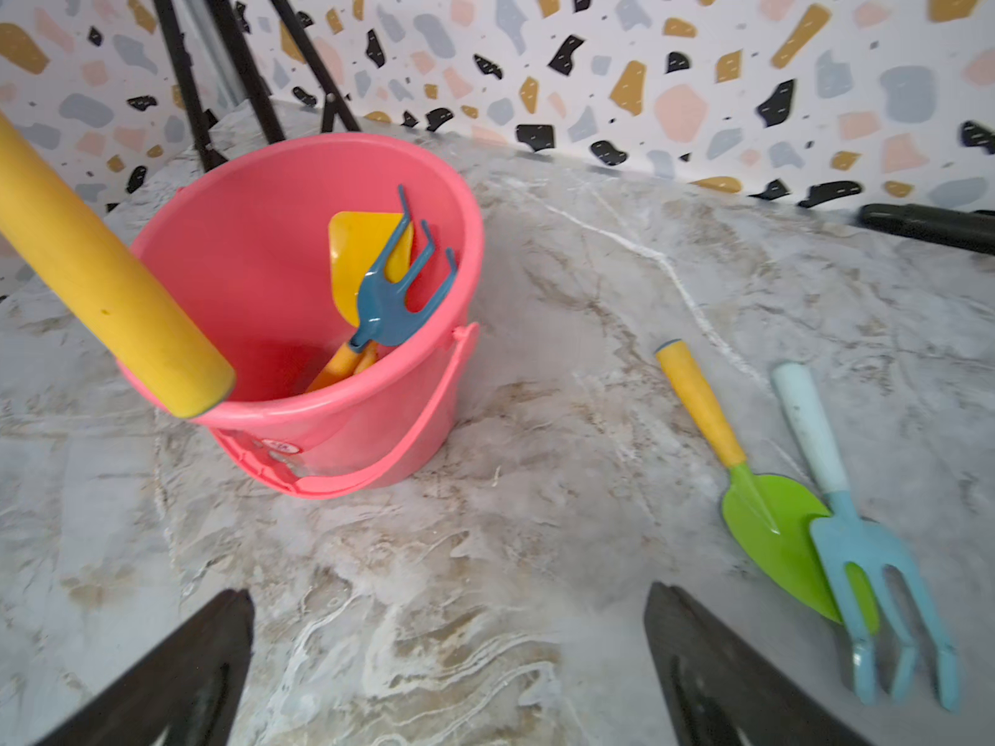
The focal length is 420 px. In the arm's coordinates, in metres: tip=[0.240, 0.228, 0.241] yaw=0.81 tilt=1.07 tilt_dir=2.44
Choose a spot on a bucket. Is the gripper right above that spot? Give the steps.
Bucket: pixel (236, 244)
Going straight down, the gripper lands at: (488, 658)
Gap right in the image ≈ -0.166 m
Gap up in the image ≈ 0.225 m
Image right, in the arm's axes = (cos(yaw), sin(yaw)) = (cos(0.81), sin(0.81)) = (0.689, 0.724)
Image up, in the arm's axes = (-sin(yaw), cos(yaw)) = (-0.724, 0.689)
Move = gap right * image right + gap up * image up = -0.166 * (0.689, 0.724) + 0.225 * (-0.724, 0.689) = (-0.277, 0.035) m
Goal = tip + move = (0.240, 0.228) + (-0.277, 0.035) = (-0.037, 0.263) m
Length of the move = sqrt((-0.277)^2 + 0.035^2) = 0.279 m
Lined up (within 0.02 m)? 0.279 >= 0.02, so no
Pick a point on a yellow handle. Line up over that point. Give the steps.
Yellow handle: pixel (675, 359)
Going straight down, the gripper lands at: (488, 658)
Gap right in the image ≈ 0.160 m
Gap up in the image ≈ 0.191 m
Image right, in the arm's axes = (cos(yaw), sin(yaw)) = (cos(0.81), sin(0.81)) = (0.689, 0.724)
Image up, in the arm's axes = (-sin(yaw), cos(yaw)) = (-0.724, 0.689)
Move = gap right * image right + gap up * image up = 0.160 * (0.689, 0.724) + 0.191 * (-0.724, 0.689) = (-0.028, 0.247) m
Goal = tip + move = (0.240, 0.228) + (-0.028, 0.247) = (0.212, 0.475) m
Length of the move = sqrt((-0.028)^2 + 0.247^2) = 0.249 m
Already lined up (within 0.02 m)? 0.249 >= 0.02, so no
